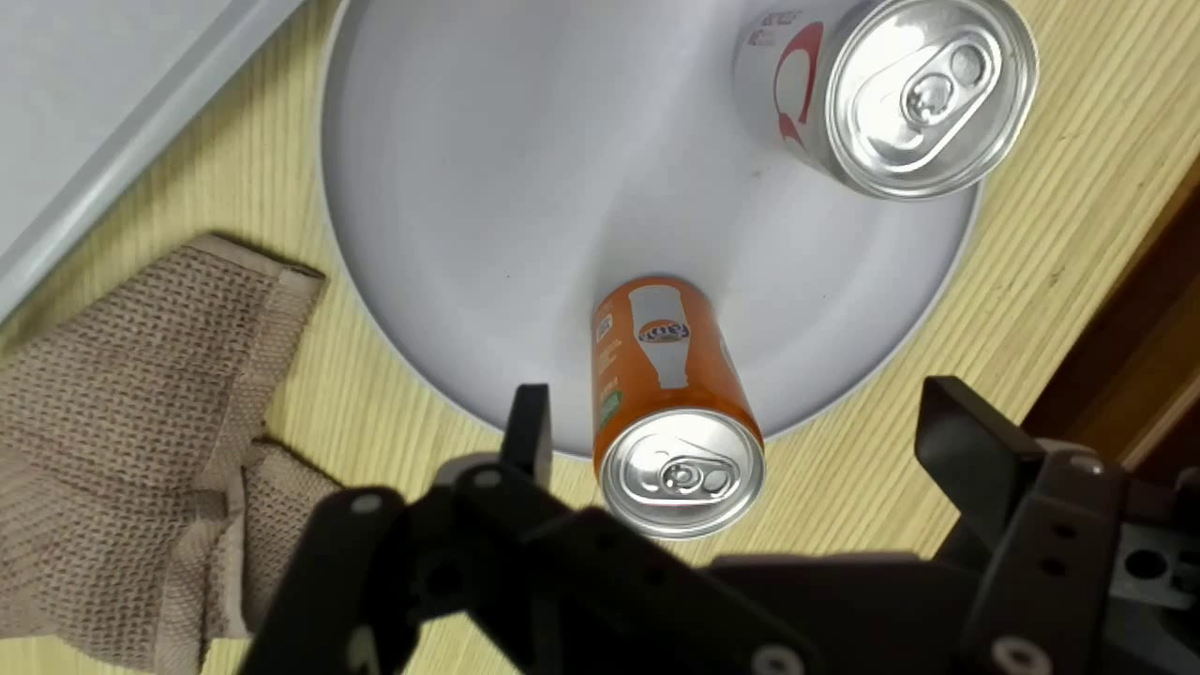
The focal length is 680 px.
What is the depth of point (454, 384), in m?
0.31
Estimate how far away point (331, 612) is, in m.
0.08
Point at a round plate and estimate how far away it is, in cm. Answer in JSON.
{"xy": [547, 170], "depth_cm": 28.3}
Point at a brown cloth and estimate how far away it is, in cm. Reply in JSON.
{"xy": [156, 504], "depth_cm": 29.4}
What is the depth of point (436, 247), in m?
0.29
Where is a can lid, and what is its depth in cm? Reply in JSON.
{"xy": [935, 67], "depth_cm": 17.2}
